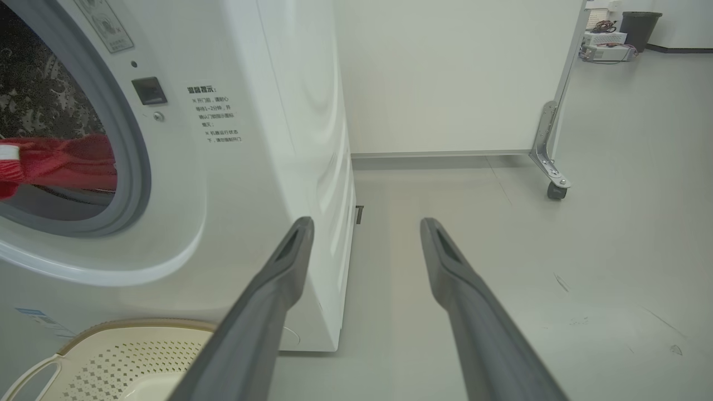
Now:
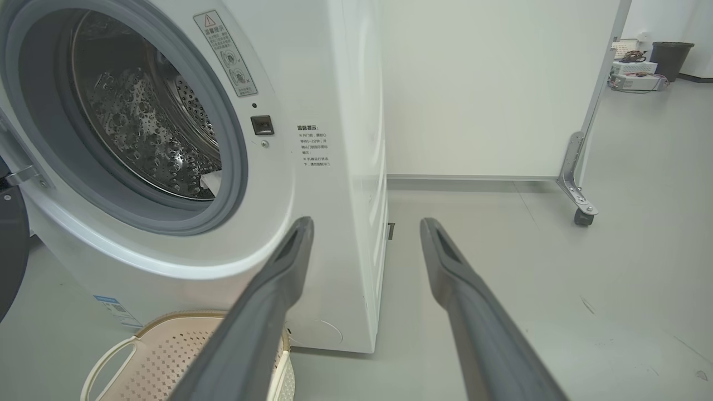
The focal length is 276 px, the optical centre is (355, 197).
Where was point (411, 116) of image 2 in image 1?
[375, 89]
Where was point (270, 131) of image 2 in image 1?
[162, 99]
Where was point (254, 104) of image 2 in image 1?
[133, 63]
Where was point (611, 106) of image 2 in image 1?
[583, 77]
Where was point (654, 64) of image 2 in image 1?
[623, 35]
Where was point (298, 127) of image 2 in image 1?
[189, 89]
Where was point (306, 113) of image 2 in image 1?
[198, 72]
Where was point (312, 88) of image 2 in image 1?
[195, 32]
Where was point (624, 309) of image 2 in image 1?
[599, 284]
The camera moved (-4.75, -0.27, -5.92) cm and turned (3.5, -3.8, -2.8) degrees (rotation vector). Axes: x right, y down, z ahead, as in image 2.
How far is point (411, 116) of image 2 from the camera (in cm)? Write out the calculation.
In image 1: (375, 89)
Lens distortion: small
Without the rotation = (375, 89) rotated by (-3.5, 3.8, 2.8) degrees = (398, 109)
Shift in x = 398 - 411 = -13 px
Pixels from centre = 398 - 355 = 43 px
Depth = (focal length · move right - pixels from centre · move ahead) / shift = (276 · (-4.75) - 43 · (-5.92)) / (-13) = (-1311 - (-254.56)) / (-13) = -1056.44 / (-13) = 81.3 cm
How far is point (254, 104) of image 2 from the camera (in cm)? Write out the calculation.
In image 1: (133, 63)
Lens distortion: too large to triangulate
Depth ≈ 27.9 cm
